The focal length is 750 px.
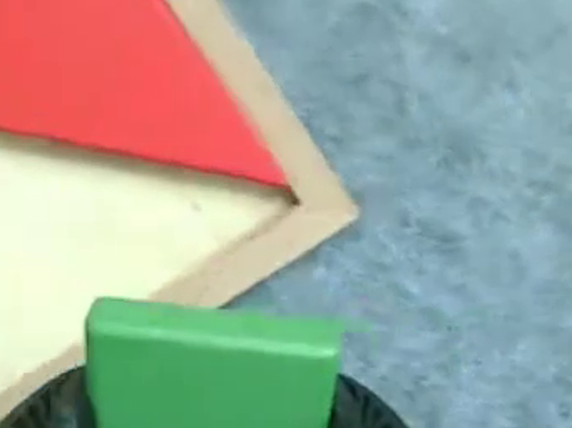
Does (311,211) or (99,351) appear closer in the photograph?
(99,351)

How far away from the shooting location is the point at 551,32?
177 millimetres

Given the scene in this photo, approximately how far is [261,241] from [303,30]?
0.157ft

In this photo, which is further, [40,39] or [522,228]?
[522,228]

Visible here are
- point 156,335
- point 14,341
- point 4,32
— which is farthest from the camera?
point 14,341

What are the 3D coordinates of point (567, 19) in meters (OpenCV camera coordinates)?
(0.062, -0.043, 0.177)

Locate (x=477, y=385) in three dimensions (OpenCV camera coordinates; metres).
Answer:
(0.048, 0.043, 0.193)

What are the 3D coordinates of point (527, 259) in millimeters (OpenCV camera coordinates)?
(58, 11, 188)

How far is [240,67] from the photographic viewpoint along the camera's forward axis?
0.163 meters

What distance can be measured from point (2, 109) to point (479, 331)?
0.124 m

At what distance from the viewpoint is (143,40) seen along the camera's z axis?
0.159 meters

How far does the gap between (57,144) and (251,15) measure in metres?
0.052

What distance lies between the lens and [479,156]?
0.595ft

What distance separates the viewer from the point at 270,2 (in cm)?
16.9

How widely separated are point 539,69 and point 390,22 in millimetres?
36

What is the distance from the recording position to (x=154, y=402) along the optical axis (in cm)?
11.2

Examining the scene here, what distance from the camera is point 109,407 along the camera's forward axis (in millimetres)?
113

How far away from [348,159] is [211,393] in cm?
8.2

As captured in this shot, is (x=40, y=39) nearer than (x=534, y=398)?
Yes

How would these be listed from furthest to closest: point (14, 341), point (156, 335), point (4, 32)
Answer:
point (14, 341) > point (4, 32) > point (156, 335)

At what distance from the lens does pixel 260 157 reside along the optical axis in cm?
16.6

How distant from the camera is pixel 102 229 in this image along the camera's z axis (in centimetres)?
17.2

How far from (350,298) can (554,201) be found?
53 millimetres
